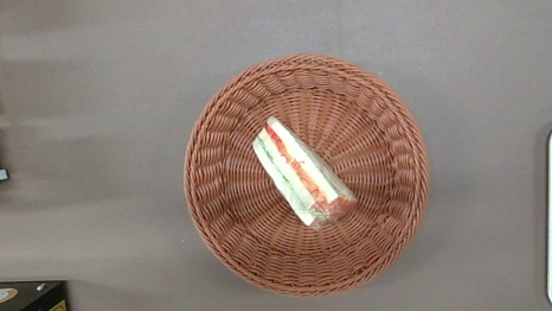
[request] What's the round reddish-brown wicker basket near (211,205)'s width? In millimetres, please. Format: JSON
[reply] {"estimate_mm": 290}
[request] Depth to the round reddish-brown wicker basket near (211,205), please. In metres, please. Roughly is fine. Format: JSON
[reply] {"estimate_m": 0.58}
